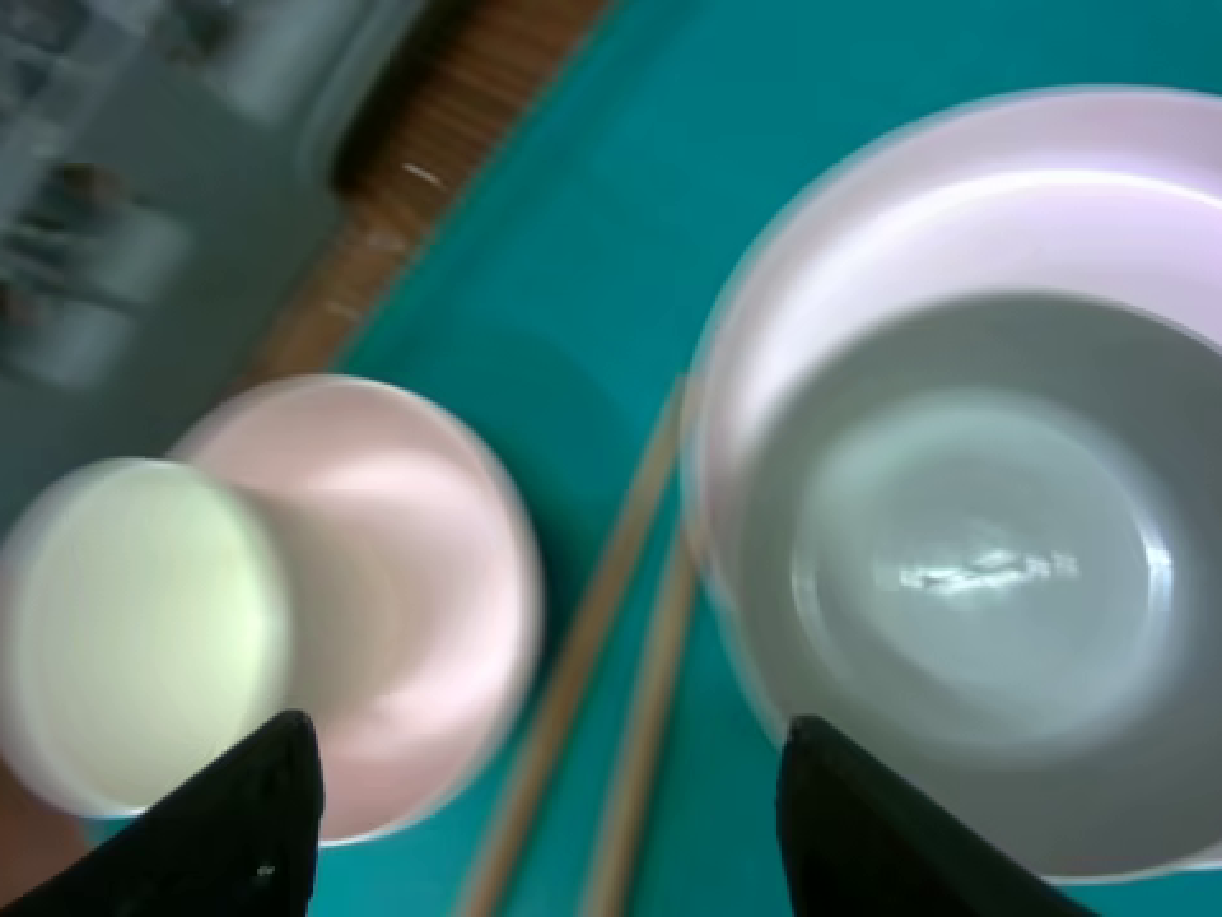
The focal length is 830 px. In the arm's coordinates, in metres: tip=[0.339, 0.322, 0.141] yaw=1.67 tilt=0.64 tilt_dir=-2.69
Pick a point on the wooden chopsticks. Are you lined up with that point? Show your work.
Wooden chopsticks: at (647, 686)
Going straight down, the gripper lands at: (672, 661)
Offset right in the image ≈ -0.007 m
Offset up in the image ≈ -0.007 m
Image right, in the arm's axes = (cos(yaw), sin(yaw)) = (cos(1.67), sin(1.67)) = (-0.099, 0.995)
Image up, in the arm's axes = (-sin(yaw), cos(yaw)) = (-0.995, -0.099)
Move = offset right × image right + offset up × image up = -0.007 × (-0.099, 0.995) + (-0.007) × (-0.995, -0.099) = (0.008, -0.006) m
Goal = tip + move = (0.339, 0.322) + (0.008, -0.006) = (0.347, 0.316) m
Distance to move = √(0.008² + (-0.006)²) = 0.010 m
Lined up (within 0.02 m)? 0.010 < 0.02, so yes
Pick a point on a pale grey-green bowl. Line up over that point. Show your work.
Pale grey-green bowl: at (1037, 561)
Going straight down, the gripper lands at: (672, 661)
Offset right in the image ≈ 0.094 m
Offset up in the image ≈ 0.027 m
Image right, in the arm's axes = (cos(yaw), sin(yaw)) = (cos(1.67), sin(1.67)) = (-0.099, 0.995)
Image up, in the arm's axes = (-sin(yaw), cos(yaw)) = (-0.995, -0.099)
Move = offset right × image right + offset up × image up = 0.094 × (-0.099, 0.995) + 0.027 × (-0.995, -0.099) = (-0.036, 0.091) m
Goal = tip + move = (0.339, 0.322) + (-0.036, 0.091) = (0.303, 0.413) m
Distance to move = √((-0.036)² + 0.091²) = 0.098 m
Lined up before the move (within 0.02 m)? 0.098 ≥ 0.02, so no
